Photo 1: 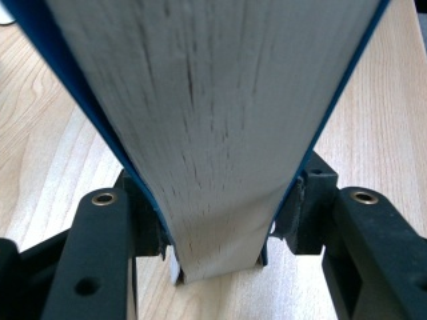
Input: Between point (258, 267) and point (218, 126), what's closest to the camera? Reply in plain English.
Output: Of point (258, 267) and point (218, 126), the lower depth value goes to point (218, 126).
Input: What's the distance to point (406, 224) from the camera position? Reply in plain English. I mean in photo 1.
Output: The camera is separated from point (406, 224) by 2.6 inches.
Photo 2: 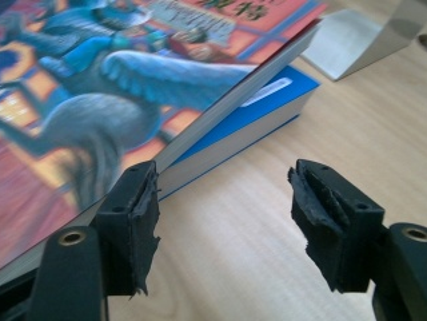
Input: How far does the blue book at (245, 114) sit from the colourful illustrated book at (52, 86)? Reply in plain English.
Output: Measured in 3D, the distance from the colourful illustrated book at (52, 86) to the blue book at (245, 114) is 4.2 inches.
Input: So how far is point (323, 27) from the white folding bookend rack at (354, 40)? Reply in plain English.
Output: Point (323, 27) and the white folding bookend rack at (354, 40) sit about 1.4 inches from each other.
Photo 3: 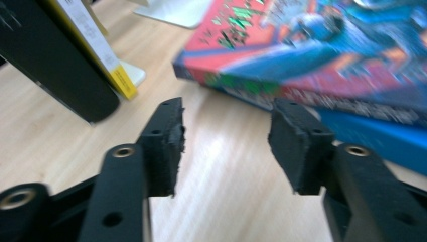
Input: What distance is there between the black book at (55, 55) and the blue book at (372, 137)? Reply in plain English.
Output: The distance from the black book at (55, 55) to the blue book at (372, 137) is 9.2 inches.
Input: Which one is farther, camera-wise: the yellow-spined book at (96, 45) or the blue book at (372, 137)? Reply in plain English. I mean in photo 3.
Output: In terms of distance to the camera, between the yellow-spined book at (96, 45) and the blue book at (372, 137) the larger belongs to the yellow-spined book.
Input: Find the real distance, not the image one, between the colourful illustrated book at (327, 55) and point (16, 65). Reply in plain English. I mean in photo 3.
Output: The real-world distance between the colourful illustrated book at (327, 55) and point (16, 65) is approximately 8.9 inches.
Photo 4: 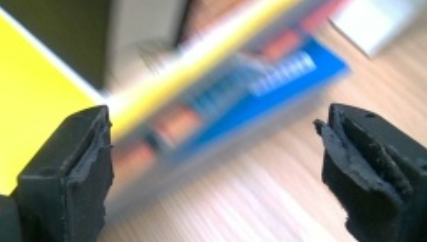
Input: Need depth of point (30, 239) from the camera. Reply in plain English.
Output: The depth of point (30, 239) is 2.6 inches.
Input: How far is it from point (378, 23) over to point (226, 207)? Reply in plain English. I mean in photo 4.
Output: The estimated distance from point (226, 207) to point (378, 23) is 8.1 inches.
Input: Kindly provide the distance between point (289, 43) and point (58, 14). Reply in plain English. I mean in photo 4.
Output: In the real scene, point (289, 43) and point (58, 14) are separated by 4.2 inches, point to point.
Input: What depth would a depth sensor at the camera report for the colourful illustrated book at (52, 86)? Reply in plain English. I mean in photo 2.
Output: The z-distance from the camera to the colourful illustrated book at (52, 86) is 5.8 inches.
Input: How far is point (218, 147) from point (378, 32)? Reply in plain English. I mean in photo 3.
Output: distance from point (218, 147) to point (378, 32) is roughly 5.6 inches
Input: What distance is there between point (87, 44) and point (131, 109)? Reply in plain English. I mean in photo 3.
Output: The real-world distance between point (87, 44) and point (131, 109) is approximately 2.8 inches.
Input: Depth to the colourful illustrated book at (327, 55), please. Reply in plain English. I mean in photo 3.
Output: The camera is separated from the colourful illustrated book at (327, 55) by 5.8 inches.
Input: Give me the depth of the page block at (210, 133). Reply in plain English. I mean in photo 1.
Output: The page block at (210, 133) appears at a camera distance of 2.2 inches.
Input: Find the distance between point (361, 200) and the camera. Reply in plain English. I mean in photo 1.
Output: Along the camera's viewing axis, point (361, 200) is 3.0 inches out.
